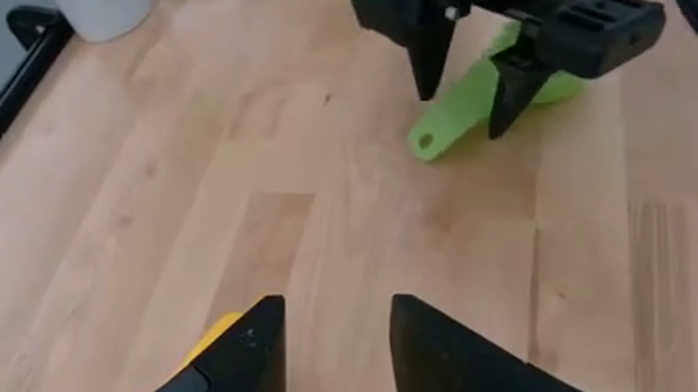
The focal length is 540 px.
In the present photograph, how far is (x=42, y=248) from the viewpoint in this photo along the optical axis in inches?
15.89

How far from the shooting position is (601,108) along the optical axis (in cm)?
37.2

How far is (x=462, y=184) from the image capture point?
1.171 ft

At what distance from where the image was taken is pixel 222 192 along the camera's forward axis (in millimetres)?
398

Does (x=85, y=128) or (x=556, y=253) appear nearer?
(x=556, y=253)

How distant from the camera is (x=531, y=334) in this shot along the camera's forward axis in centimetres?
28.9

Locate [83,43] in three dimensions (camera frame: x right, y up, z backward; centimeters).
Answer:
(-29.9, 17.2, -58.3)

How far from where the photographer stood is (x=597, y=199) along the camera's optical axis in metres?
0.33

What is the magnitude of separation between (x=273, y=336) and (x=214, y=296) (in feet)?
0.90

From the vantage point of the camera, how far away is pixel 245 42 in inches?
20.06

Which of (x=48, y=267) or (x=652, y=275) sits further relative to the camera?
(x=48, y=267)

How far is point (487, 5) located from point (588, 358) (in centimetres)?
18.8

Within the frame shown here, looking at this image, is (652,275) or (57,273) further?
(57,273)

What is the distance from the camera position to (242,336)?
8.1cm

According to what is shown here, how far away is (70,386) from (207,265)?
119 millimetres

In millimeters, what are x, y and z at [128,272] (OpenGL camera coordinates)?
(-161, -55, -371)

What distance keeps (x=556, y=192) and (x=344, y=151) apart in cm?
14.3
